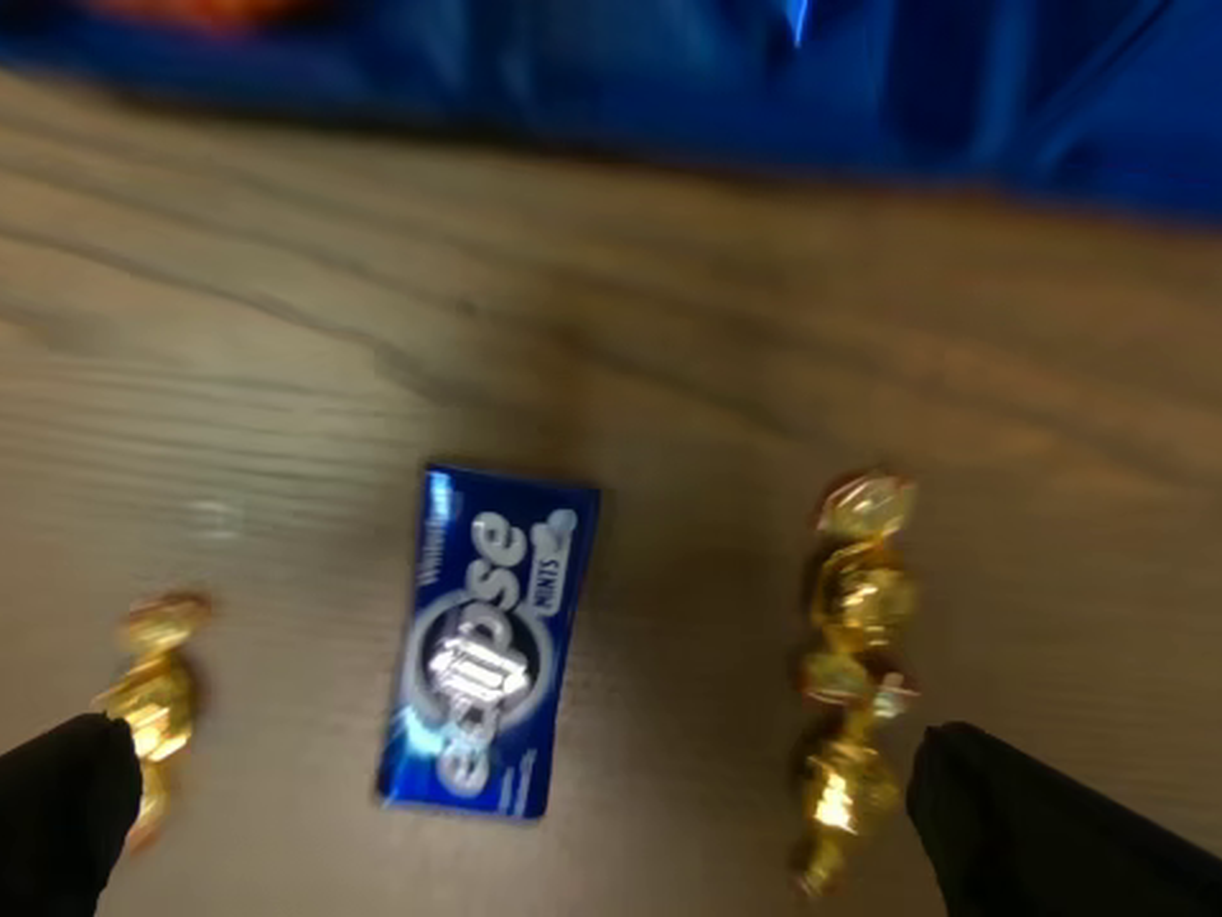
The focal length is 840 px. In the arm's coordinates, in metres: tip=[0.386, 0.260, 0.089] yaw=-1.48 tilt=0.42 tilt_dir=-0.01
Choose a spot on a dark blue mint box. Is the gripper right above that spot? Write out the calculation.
Dark blue mint box: at (505, 526)
Going straight down, the gripper lands at: (522, 586)
Error right in the picture ≈ -0.004 m
Error up in the picture ≈ 0.012 m
Picture right, in the arm's axes = (cos(yaw), sin(yaw)) = (cos(-1.48), sin(-1.48)) = (0.091, -0.996)
Picture up, in the arm's axes = (-sin(yaw), cos(yaw)) = (0.996, 0.091)
Move = error right × picture right + error up × picture up = -0.004 × (0.091, -0.996) + 0.012 × (0.996, 0.091) = (0.012, 0.005) m
Target = tip + move = (0.386, 0.260) + (0.012, 0.005) = (0.398, 0.265) m
Distance to move = √(0.012² + 0.005²) = 0.013 m
Lined up (within 0.02 m)? 0.013 < 0.02, so yes
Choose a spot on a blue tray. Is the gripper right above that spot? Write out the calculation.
Blue tray: at (1213, 113)
Going straight down, the gripper lands at: (522, 586)
Error right in the picture ≈ 0.152 m
Error up in the picture ≈ 0.107 m
Picture right, in the arm's axes = (cos(yaw), sin(yaw)) = (cos(-1.48), sin(-1.48)) = (0.091, -0.996)
Picture up, in the arm's axes = (-sin(yaw), cos(yaw)) = (0.996, 0.091)
Move = error right × picture right + error up × picture up = 0.152 × (0.091, -0.996) + 0.107 × (0.996, 0.091) = (0.120, -0.142) m
Target = tip + move = (0.386, 0.260) + (0.120, -0.142) = (0.506, 0.118) m
Distance to move = √(0.120² + (-0.142)²) = 0.186 m
Lined up (within 0.02 m)? 0.186 ≥ 0.02, so no
